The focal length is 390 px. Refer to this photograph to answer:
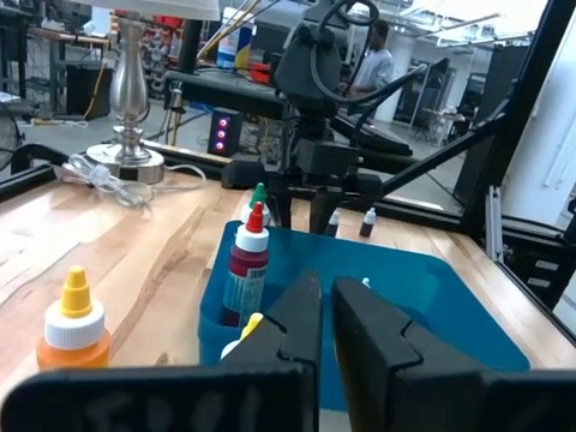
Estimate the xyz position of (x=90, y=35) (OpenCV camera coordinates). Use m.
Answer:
(-1.912, -1.749, 3.783)

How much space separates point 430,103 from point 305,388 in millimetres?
4425

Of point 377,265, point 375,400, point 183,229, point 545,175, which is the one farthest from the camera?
point 545,175

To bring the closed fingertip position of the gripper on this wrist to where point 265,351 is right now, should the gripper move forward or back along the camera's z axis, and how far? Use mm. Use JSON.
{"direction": "back", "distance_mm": 47}

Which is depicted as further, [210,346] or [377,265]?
[377,265]

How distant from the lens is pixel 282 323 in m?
0.072

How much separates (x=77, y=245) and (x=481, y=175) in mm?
686

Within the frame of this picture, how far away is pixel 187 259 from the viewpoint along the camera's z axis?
0.482 metres

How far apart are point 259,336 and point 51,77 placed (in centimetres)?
450.7

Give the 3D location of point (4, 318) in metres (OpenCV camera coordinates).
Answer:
(-0.244, 0.088, 0.334)

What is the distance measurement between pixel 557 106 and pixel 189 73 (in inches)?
122.87

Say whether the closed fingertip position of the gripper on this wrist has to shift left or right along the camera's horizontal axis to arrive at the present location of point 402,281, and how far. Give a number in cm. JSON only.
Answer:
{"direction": "right", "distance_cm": 12.4}

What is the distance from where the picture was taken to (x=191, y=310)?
15.64 inches

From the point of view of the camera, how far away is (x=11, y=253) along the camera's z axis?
418mm

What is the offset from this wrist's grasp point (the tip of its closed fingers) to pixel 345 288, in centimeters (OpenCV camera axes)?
(0.2, -0.3, -1.5)

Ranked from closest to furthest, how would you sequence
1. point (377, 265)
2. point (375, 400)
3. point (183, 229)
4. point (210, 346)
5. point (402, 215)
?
point (375, 400)
point (210, 346)
point (377, 265)
point (183, 229)
point (402, 215)

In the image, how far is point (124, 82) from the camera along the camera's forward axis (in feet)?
2.077

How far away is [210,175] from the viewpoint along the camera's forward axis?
2.542 feet

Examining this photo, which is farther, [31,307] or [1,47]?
[1,47]

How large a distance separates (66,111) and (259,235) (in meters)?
4.233

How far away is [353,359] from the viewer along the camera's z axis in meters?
0.081

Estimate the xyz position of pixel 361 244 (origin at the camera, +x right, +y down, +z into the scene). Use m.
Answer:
(0.083, 0.032, 0.434)

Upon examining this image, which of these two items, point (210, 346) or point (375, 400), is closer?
point (375, 400)

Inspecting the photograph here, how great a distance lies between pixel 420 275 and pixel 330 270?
0.355 feet

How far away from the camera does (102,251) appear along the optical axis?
1.506 feet

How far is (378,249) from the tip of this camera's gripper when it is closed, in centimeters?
33.9

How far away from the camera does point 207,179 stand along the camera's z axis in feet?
2.461
